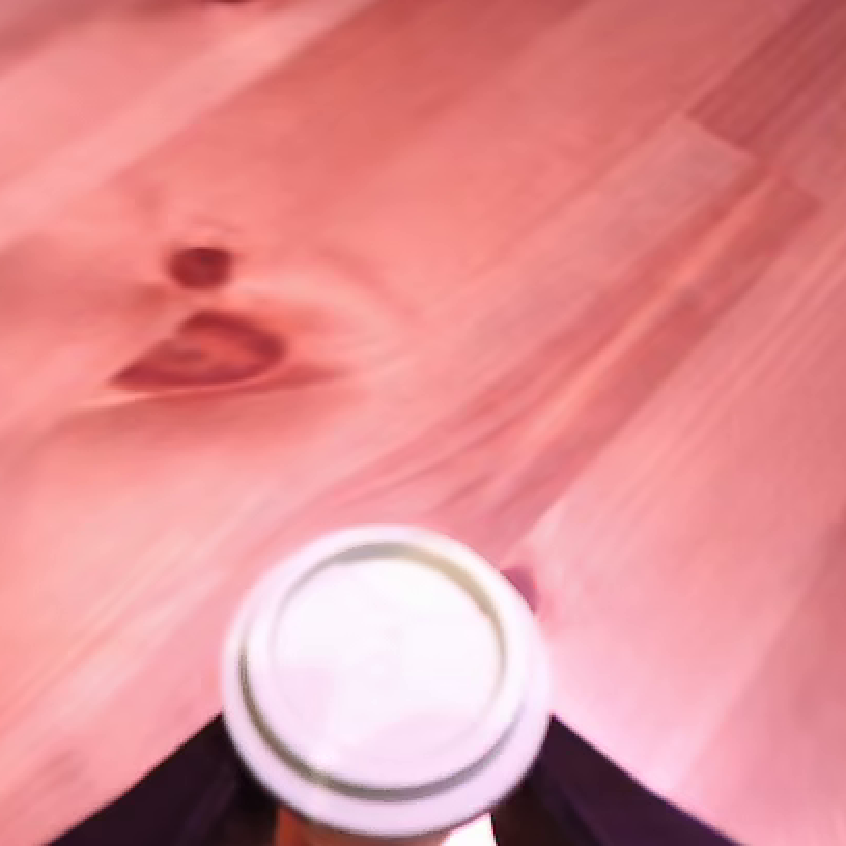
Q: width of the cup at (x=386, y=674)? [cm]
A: 3.4 centimetres
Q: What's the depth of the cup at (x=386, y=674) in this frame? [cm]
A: 9.9 centimetres
